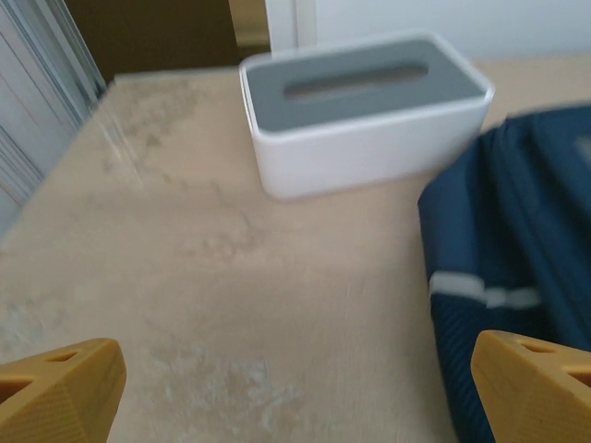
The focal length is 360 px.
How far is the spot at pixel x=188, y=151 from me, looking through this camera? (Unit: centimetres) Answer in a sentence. The estimated depth of the spot at pixel x=188, y=151 from the camera is 34.3 cm.
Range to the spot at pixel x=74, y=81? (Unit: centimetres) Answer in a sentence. The spot at pixel x=74, y=81 lies at roughly 43.0 cm from the camera.
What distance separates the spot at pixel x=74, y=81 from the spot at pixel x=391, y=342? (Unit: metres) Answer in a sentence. The actual distance between the spot at pixel x=74, y=81 and the spot at pixel x=391, y=342 is close to 0.457 m.
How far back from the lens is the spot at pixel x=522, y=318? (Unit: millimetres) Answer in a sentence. The distance between the lens and the spot at pixel x=522, y=318 is 183 mm.
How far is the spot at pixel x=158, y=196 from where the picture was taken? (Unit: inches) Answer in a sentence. Along the camera's viewing axis, the spot at pixel x=158, y=196 is 12.1 in out.
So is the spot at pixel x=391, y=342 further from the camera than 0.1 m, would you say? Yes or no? yes
